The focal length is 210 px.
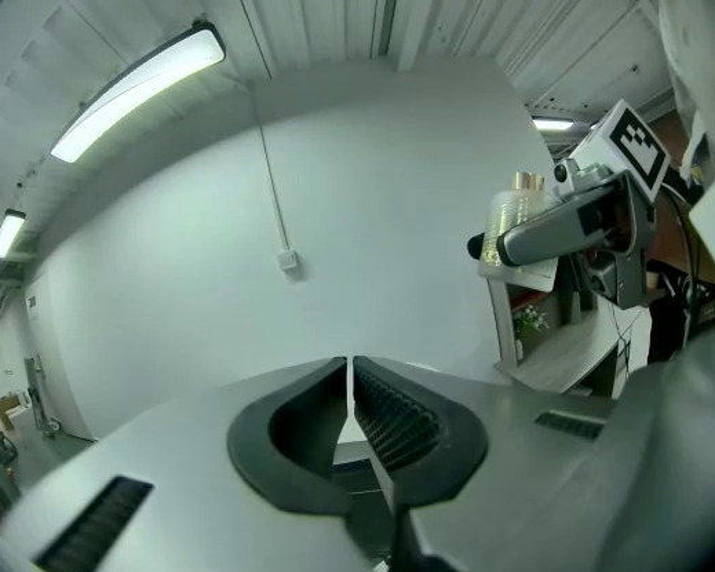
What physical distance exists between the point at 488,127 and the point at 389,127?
0.726 m

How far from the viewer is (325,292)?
3.390ft

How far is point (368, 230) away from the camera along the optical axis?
3.361 feet

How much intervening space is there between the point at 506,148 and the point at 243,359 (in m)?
2.102

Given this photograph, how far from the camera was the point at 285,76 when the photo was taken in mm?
931

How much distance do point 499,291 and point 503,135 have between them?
42.70 inches

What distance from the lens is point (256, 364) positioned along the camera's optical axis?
3.414 ft

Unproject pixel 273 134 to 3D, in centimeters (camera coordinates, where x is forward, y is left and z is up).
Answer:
(96.0, 48.8, 87.0)

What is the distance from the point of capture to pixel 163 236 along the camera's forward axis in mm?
966

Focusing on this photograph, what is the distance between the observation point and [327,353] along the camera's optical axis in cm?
105.4

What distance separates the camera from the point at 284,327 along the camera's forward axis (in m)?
1.034

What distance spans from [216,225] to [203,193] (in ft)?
0.771

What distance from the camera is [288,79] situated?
935 millimetres

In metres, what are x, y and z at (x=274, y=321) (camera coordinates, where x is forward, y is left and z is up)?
(1.030, 0.423, -0.191)

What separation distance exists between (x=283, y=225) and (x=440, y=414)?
108.1 centimetres

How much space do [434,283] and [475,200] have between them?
553 mm

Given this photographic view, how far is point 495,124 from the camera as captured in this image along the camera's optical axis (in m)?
1.037

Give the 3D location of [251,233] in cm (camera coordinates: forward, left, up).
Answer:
(99.4, 55.9, 26.7)
